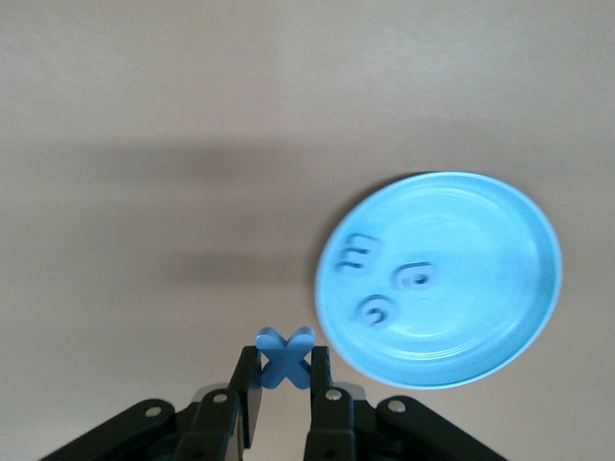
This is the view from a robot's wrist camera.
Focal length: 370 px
Quick check: the blue plate at pixel (x=438, y=278) wider than 0.27m?
A. Yes B. No
B

How far is the blue plate at pixel (x=438, y=278) from me, looking through this camera?
A. 0.972m B. 0.560m C. 0.322m
C

